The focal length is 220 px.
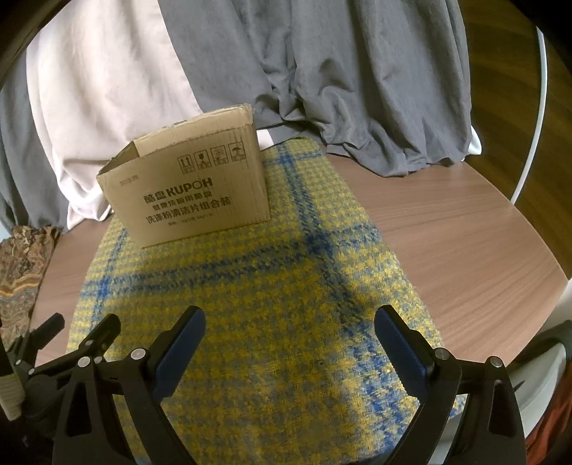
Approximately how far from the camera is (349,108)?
418 mm

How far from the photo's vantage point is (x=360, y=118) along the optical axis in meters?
0.434

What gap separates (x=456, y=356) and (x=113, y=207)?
0.478 metres

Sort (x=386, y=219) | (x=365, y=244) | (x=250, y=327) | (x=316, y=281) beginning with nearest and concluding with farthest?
(x=250, y=327) < (x=316, y=281) < (x=365, y=244) < (x=386, y=219)

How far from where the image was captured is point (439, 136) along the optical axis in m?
0.383

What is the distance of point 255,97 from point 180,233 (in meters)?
0.324

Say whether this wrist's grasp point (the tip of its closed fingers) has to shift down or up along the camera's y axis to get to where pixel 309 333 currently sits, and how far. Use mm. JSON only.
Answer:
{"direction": "down", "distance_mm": 49}

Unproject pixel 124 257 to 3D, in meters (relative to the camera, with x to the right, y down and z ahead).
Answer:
(-0.291, 0.020, 0.310)

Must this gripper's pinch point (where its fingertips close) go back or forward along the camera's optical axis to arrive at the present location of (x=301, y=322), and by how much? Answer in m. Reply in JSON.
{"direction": "forward", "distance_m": 0.085}

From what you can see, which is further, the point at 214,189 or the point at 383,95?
the point at 383,95

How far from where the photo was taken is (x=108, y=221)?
0.408m

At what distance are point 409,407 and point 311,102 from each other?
1.680 ft

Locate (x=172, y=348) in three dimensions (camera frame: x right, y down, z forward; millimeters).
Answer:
(-46, 41, 72)

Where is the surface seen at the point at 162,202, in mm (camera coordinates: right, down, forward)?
(-173, -60, 262)

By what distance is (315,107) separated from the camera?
1.325 ft

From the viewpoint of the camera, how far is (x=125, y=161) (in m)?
0.279

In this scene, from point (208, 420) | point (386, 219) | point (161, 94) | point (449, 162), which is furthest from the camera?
point (449, 162)

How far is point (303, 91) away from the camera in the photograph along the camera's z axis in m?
0.361

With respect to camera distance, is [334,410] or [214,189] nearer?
[334,410]

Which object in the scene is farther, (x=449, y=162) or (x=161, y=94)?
(x=449, y=162)

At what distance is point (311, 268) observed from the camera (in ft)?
0.850

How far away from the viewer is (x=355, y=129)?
1.381 feet

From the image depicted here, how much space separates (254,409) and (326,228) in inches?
9.41

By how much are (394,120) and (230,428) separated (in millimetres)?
525

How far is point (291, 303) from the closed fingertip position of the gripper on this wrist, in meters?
0.104

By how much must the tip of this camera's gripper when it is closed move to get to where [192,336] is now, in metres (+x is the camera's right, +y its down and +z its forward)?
(-0.047, 0.006, -0.038)

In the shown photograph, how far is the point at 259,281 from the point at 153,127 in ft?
1.469
